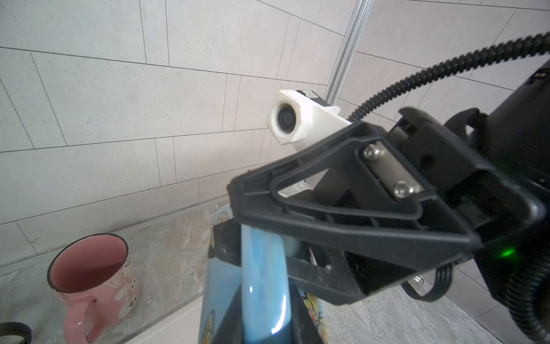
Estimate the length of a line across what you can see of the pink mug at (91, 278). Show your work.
Physical span ~ 12.8 cm
Edges: (80, 239), (106, 326)
Apparent span = sqrt((106 - 80)**2 + (326 - 239)**2) = 91 px
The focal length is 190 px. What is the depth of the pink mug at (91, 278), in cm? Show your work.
Distance = focal length * physical span / apparent span = 190 * 12.8 / 91 = 26.7 cm
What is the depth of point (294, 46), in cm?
49.5
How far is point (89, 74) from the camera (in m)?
0.301
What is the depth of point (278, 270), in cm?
8.0
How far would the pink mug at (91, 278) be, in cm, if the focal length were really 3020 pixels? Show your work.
Distance = focal length * physical span / apparent span = 3020 * 12.8 / 91 = 424.8 cm
